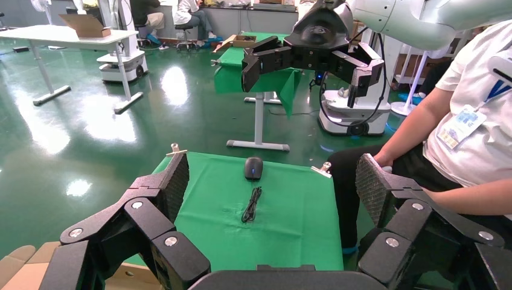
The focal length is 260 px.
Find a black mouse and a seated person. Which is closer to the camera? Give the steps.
Black mouse: at (253, 168), depth ≈ 85.7 cm
Seated person: at (459, 145), depth ≈ 63.8 cm
Compare the depths: 63.8 < 85.7
Answer: seated person
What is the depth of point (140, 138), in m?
2.50
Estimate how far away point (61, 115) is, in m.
2.79
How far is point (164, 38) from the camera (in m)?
5.21
